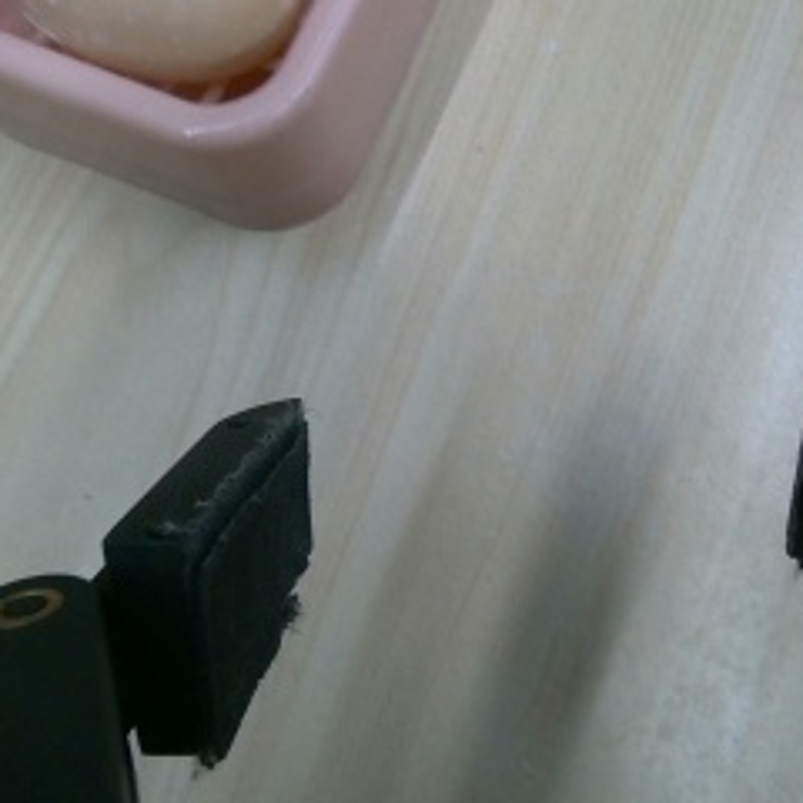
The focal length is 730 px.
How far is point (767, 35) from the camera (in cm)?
15.7
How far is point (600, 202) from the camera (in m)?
0.150
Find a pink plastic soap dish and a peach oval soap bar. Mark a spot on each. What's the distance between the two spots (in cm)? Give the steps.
Pink plastic soap dish: at (249, 145), depth ≈ 11.9 cm
Peach oval soap bar: at (165, 41), depth ≈ 11.7 cm
Gap in the image plane ≈ 2.1 cm
Depth gap = 11.9 − 11.7 = 0.2 cm
Total distance = √(gap in the image plane² + depth gap²) = √(2.1² + 0.2²) = 2.1 cm
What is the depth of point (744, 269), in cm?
14.9
